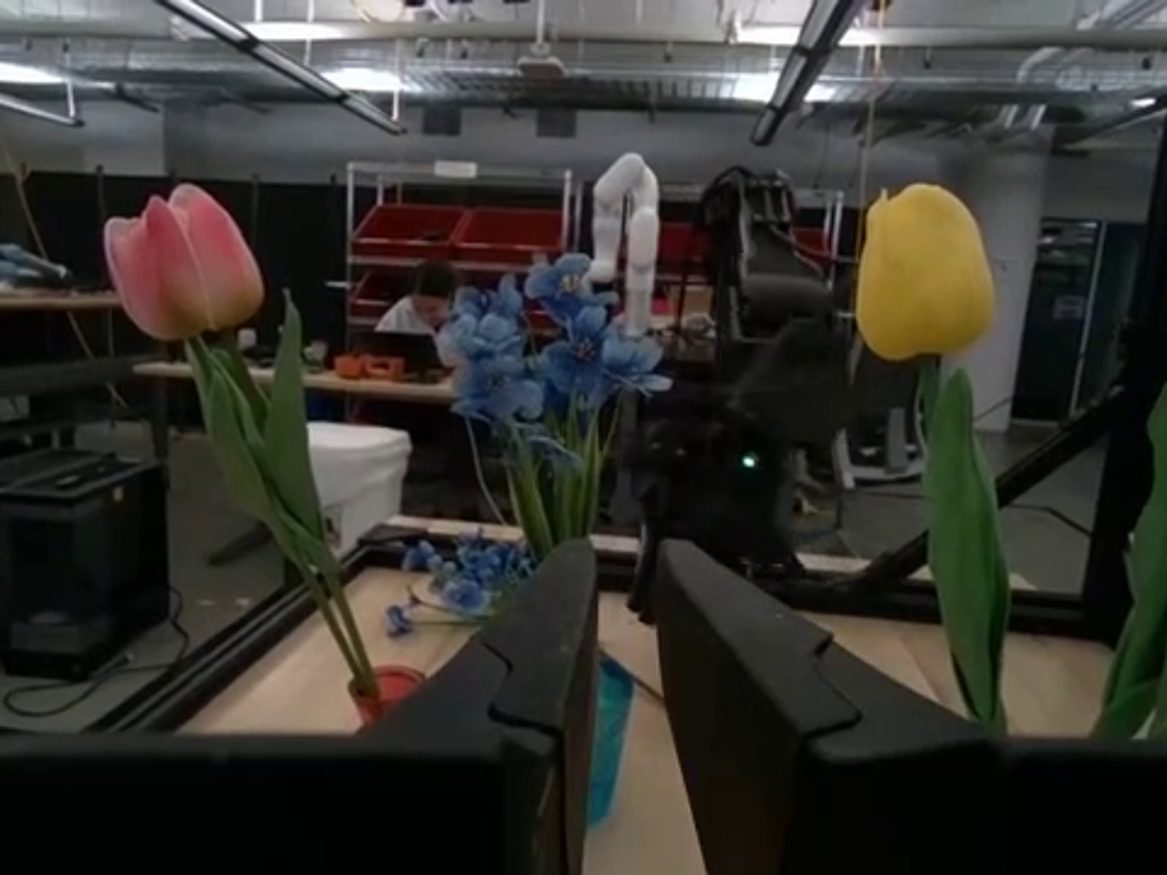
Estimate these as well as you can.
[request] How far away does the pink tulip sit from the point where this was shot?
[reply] 257 millimeters
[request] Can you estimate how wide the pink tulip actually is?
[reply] 48 millimeters
